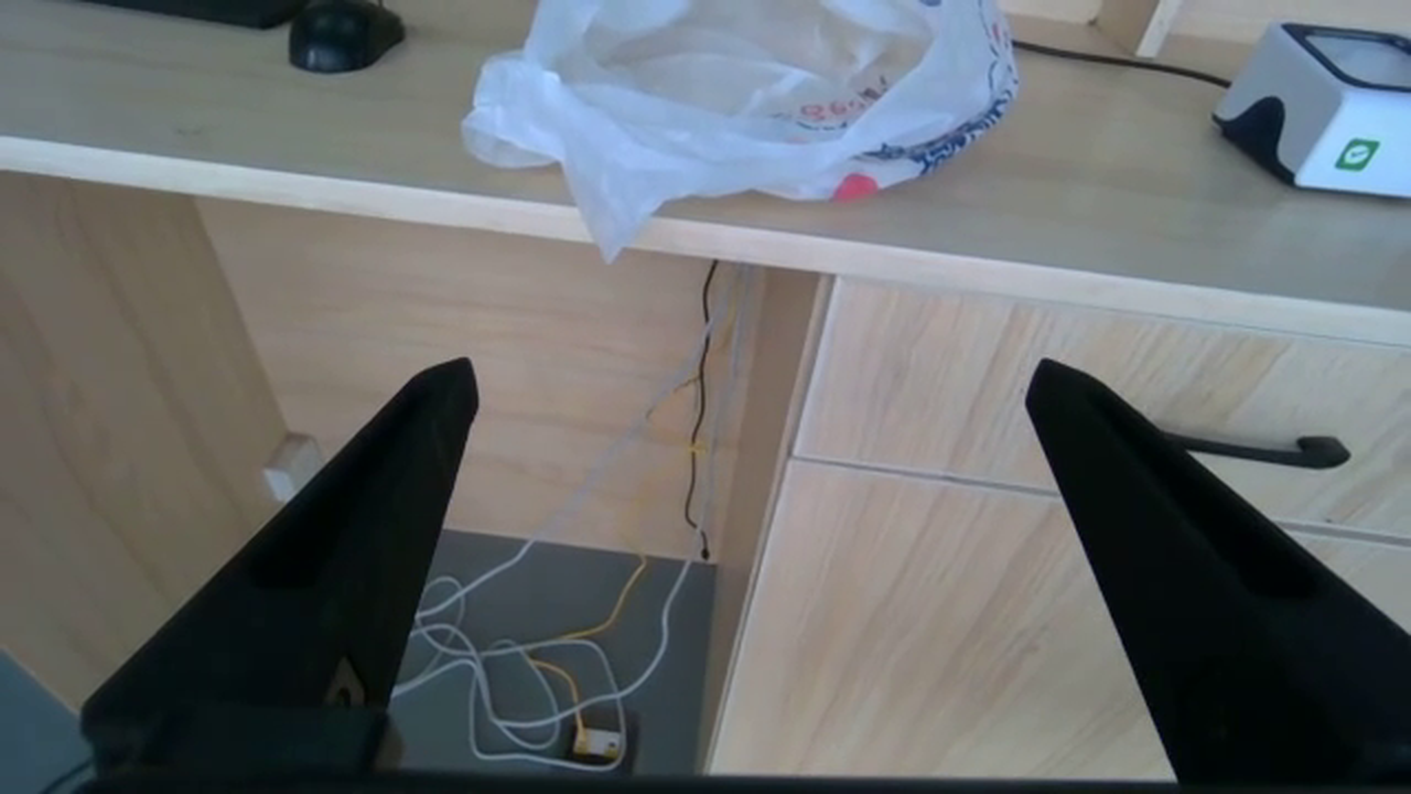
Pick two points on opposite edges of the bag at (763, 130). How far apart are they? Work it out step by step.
Real span ≈ 27.7 cm
Endpoints: (464, 130), (986, 130)
Span in the image = 986 - 464 = 522 px
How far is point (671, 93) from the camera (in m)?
0.458
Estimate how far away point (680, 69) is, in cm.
46.8
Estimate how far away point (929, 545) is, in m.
0.503
